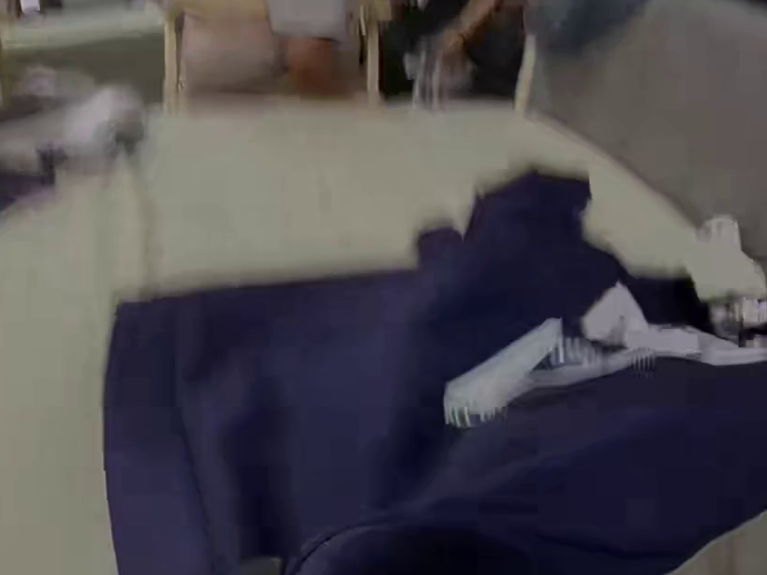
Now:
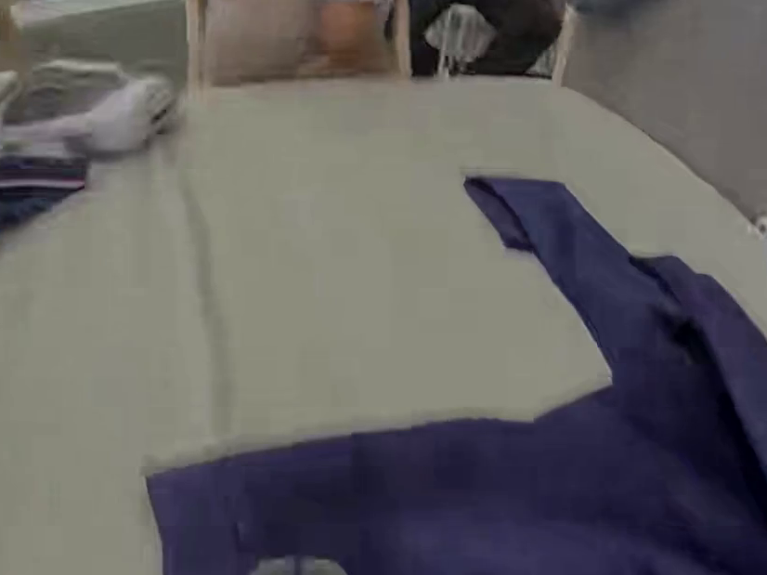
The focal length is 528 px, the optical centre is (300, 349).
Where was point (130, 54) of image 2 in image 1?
[110, 73]
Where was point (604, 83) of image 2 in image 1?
[564, 106]
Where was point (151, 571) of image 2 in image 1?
[87, 520]
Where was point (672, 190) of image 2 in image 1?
[621, 206]
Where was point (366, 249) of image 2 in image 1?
[313, 249]
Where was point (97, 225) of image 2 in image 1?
[65, 225]
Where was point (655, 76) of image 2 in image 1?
[607, 101]
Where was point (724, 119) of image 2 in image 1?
[673, 137]
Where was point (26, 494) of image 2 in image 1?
out of view
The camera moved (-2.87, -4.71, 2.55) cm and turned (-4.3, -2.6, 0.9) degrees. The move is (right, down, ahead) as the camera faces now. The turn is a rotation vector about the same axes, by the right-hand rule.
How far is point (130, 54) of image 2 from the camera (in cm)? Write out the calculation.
Match in image 1: (110, 73)
Lens distortion: too large to triangulate
Depth ≈ 160.1 cm
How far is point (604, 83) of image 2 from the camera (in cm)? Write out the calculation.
Match in image 1: (564, 106)
Lens distortion: too large to triangulate
Depth ≈ 85.6 cm
